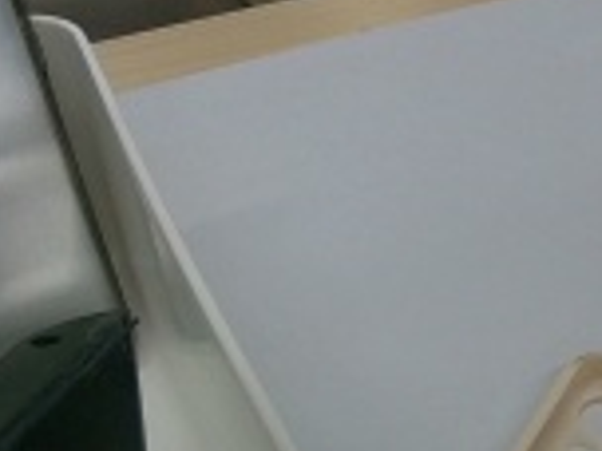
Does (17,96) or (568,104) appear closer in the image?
(17,96)

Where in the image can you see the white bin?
(227, 409)

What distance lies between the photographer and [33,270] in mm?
284

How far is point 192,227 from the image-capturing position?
35.5cm

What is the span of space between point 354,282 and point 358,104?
0.417ft

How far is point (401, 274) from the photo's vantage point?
32.6 centimetres

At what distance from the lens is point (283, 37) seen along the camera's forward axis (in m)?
0.524

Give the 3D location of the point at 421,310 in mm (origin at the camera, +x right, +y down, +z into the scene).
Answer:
(45, 31, 311)

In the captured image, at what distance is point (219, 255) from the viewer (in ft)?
1.118

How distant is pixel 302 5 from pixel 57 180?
309 mm

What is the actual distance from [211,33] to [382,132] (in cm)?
17.4

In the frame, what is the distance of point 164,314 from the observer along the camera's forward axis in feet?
0.906

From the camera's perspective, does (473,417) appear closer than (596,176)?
Yes

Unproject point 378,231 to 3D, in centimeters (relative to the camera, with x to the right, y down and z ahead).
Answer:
(3.2, 0.3, 34.7)

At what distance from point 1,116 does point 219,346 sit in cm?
14.1

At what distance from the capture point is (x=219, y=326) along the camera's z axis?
0.173m

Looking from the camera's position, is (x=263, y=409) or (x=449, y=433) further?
(x=449, y=433)

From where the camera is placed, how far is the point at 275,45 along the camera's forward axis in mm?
518
